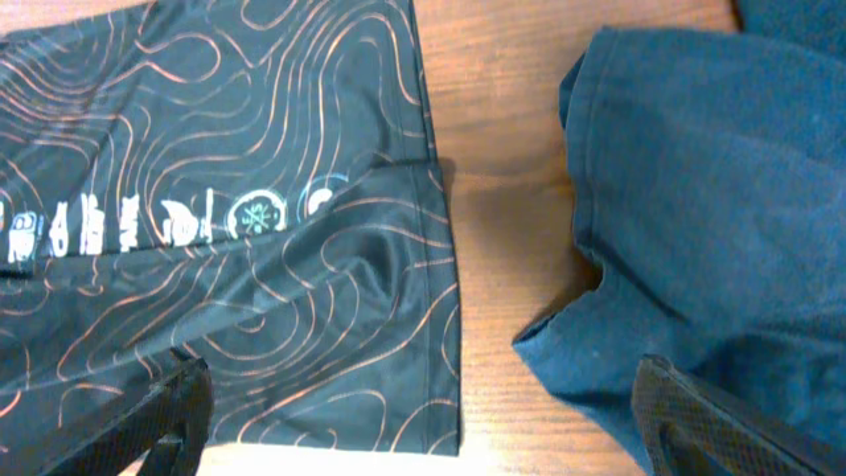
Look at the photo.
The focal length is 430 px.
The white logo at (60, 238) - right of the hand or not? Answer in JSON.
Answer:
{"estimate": false}
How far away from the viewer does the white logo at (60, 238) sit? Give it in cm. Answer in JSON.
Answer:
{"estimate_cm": 30.8}
